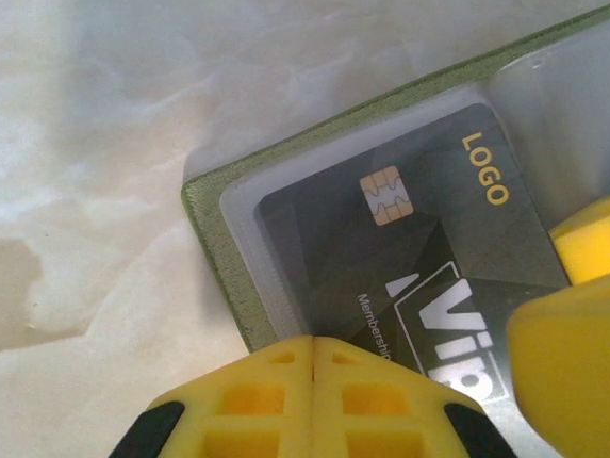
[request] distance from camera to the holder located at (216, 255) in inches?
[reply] 3.8
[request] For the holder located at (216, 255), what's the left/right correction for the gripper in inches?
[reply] left by 0.9
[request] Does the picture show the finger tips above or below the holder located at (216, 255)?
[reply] below
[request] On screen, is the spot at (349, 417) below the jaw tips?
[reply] yes
